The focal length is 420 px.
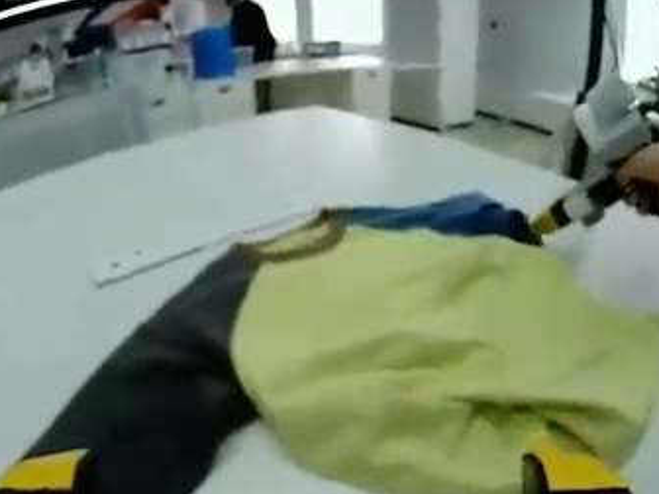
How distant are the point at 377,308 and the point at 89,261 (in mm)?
333

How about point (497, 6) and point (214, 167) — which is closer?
point (214, 167)

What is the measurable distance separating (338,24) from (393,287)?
552.3cm

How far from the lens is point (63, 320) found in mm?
336

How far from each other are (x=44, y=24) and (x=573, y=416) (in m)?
6.600

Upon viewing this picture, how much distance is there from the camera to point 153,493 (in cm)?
19.4

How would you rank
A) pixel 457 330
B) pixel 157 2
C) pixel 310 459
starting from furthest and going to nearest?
pixel 157 2 → pixel 457 330 → pixel 310 459

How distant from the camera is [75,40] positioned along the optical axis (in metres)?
4.503

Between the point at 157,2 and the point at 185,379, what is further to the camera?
the point at 157,2

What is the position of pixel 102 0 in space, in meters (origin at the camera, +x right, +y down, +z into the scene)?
(-3.149, -3.643, 4.564)

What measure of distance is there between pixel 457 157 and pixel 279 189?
34.7 centimetres

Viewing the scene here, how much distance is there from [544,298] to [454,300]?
9.3 cm

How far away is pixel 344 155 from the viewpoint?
2.397ft

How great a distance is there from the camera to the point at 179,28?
4.981 meters

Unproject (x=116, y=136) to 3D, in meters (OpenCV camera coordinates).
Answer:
(-0.569, -0.312, 0.997)

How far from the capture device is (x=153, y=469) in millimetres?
207

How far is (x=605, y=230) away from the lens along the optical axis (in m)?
0.493

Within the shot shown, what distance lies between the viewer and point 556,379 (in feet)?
0.807

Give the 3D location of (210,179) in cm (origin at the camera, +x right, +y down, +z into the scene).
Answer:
(-18.9, -11.1, 64.5)

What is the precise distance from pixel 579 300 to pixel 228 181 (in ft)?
1.676

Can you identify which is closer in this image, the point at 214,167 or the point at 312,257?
the point at 312,257

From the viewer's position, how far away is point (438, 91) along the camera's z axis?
3752mm

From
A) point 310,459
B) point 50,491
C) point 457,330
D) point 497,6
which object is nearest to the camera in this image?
point 50,491
